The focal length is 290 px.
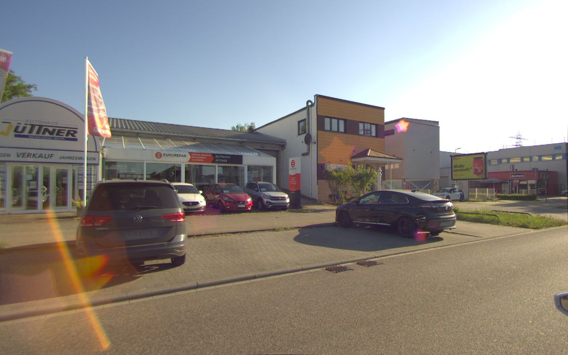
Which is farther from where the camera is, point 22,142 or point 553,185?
point 553,185

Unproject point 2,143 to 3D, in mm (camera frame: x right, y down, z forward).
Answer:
(-11842, -1457, 12157)

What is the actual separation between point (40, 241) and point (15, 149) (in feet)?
23.7

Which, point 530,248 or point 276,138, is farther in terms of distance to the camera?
point 276,138

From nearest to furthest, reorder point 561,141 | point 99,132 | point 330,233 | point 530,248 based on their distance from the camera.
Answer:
point 530,248
point 330,233
point 99,132
point 561,141

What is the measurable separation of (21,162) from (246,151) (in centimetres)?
1287

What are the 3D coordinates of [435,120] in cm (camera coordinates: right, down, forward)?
(1983, -753, 3862)

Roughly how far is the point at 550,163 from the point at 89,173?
66.5 m

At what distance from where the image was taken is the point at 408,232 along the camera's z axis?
29.4 feet

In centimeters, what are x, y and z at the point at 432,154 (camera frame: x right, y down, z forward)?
(1909, -311, 3813)

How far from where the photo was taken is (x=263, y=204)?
53.5 ft

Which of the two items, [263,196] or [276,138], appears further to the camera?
[276,138]

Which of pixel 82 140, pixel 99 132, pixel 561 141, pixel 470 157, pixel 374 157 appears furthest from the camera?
pixel 561 141

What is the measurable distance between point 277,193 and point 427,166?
28.0 m

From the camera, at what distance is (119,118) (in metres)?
28.6

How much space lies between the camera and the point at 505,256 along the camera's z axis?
21.4ft

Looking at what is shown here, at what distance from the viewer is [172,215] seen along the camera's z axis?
5.17 metres

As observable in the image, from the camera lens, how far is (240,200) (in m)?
15.2

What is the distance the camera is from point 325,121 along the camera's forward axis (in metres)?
29.4

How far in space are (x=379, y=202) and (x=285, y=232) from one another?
11.1 ft

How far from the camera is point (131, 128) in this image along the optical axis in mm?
22046

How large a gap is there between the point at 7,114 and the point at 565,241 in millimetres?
20507

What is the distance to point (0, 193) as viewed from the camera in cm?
1213
